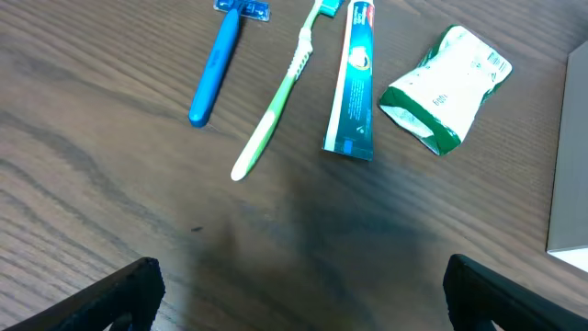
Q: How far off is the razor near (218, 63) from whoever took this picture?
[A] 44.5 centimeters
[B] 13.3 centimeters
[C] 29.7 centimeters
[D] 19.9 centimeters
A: [D]
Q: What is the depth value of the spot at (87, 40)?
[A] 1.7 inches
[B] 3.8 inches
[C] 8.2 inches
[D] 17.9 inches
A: [C]
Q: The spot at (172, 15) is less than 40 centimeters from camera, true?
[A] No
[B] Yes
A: [B]
